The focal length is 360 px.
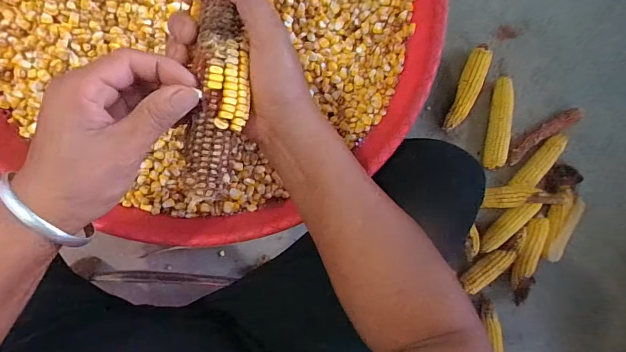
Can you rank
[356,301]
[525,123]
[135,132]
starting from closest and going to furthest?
[135,132] < [356,301] < [525,123]

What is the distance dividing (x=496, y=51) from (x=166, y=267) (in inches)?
34.62

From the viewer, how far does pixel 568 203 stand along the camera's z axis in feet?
2.662

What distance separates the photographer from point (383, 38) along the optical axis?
0.388 meters

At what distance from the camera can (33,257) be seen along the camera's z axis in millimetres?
210

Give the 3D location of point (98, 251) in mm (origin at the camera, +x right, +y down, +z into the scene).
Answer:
(-445, 158, 754)

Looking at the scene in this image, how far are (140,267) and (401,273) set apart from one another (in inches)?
25.60

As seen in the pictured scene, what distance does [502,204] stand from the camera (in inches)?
31.89

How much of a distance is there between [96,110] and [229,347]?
0.882ft

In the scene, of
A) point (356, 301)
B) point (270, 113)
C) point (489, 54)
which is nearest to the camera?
point (270, 113)

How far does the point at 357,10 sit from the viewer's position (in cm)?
38.0

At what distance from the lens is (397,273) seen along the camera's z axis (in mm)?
291

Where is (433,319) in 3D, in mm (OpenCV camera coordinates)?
(95, 113, 287)

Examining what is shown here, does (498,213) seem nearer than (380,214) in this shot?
No

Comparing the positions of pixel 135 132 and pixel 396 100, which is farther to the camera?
pixel 396 100

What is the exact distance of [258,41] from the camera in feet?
0.801

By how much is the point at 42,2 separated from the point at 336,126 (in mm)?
302

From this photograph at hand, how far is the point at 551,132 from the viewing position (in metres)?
0.829

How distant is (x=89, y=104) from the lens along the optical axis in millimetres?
215

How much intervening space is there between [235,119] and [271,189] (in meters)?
0.139

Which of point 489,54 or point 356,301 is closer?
point 356,301

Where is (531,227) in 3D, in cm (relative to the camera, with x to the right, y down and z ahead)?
(50.8, 12.0, 84.2)
